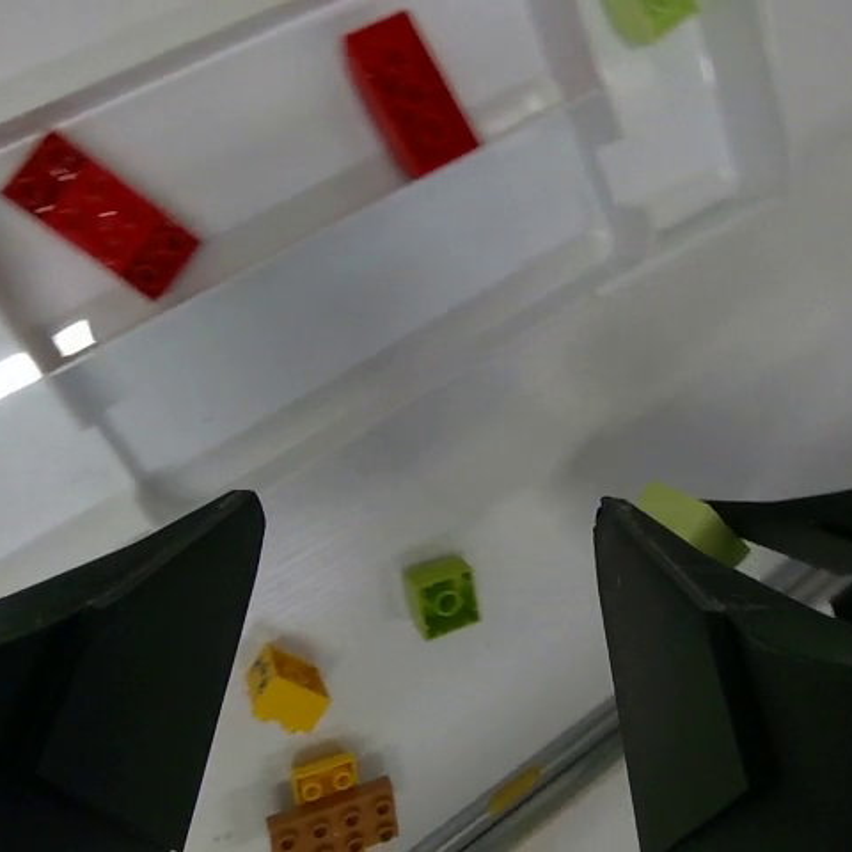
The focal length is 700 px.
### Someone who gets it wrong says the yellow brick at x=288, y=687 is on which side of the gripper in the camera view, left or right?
right

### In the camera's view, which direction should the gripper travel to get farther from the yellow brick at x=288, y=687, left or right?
right

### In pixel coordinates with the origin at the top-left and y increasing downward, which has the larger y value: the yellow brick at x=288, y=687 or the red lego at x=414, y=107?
the yellow brick

